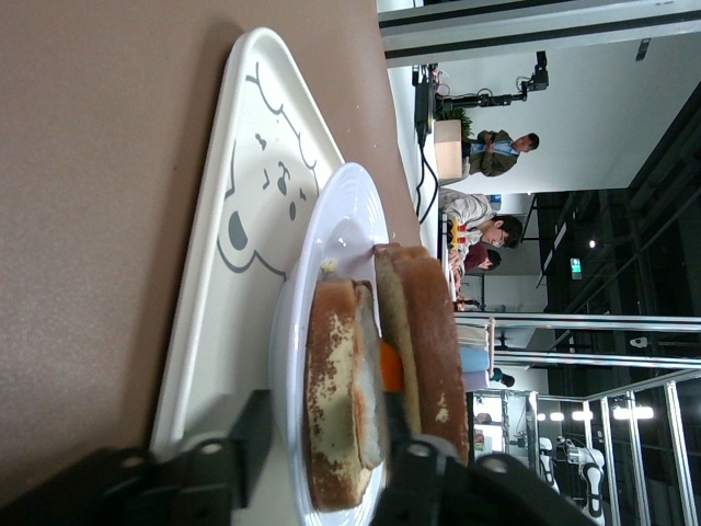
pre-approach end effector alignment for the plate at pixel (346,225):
Right 6 mm and up 79 mm
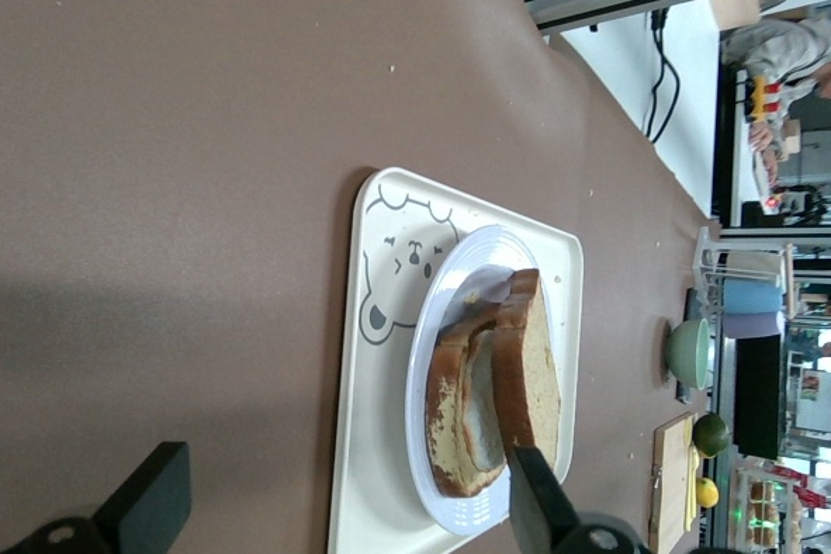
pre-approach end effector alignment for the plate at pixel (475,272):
Right 74 mm and up 39 mm
